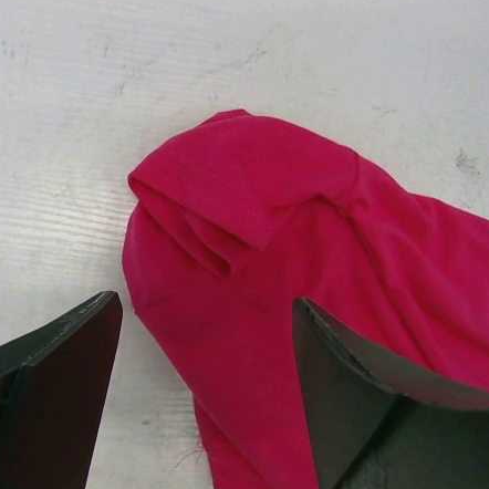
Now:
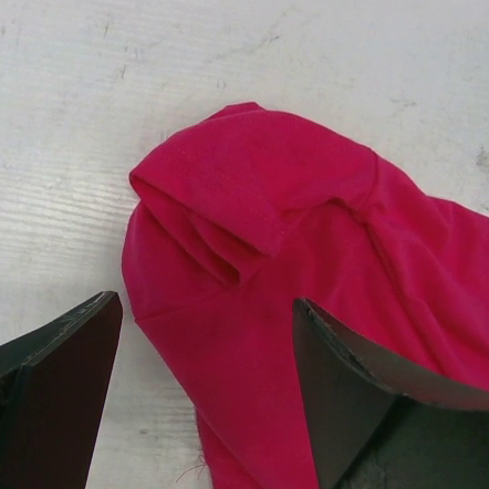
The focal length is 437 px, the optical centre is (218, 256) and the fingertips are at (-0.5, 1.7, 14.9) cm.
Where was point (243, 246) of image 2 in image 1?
[234, 241]
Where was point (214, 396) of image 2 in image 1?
[211, 384]
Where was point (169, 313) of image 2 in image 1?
[167, 304]
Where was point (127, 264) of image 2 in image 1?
[127, 261]
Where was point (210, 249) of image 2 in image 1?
[203, 244]
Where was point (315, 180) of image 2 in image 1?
[300, 180]
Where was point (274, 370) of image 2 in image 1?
[267, 359]
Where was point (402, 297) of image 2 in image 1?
[386, 287]
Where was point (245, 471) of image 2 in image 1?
[241, 456]
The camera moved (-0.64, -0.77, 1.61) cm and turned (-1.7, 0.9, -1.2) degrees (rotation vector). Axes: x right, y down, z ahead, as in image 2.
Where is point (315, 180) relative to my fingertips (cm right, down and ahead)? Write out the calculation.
In image 1: (300, 180)
Lens distortion: small
Corrected for the turn = (300, 180) rotated by (1.7, -0.9, 1.2) degrees = (295, 168)
Parallax in x = 295 − 315 = -20 px
Pixels from centre = 295 − 218 = 77 px
Depth = (focal length × move right − pixels from centre × move ahead) ÷ parallax = (437 × (-0.64) − 77 × 1.61) ÷ (-20) = (-279.68 − 123.97) ÷ (-20) = -403.65 ÷ (-20) = 20.2 cm
Right of the camera = (x − centre x) × depth ÷ focal length = (315 − 218) × 20.2 ÷ 437 = 4.5 cm
Down from the camera = (y − centre y) × depth ÷ focal length = (180 − 256) × 20.2 ÷ 437 = -3.5 cm
Offset = (right, down, depth) − fingertips = (4.5, -3.5, 20.2) − (-0.5, 1.7, 14.9) = (5.0, -5.2, 5.3) cm
Between the fingers? no
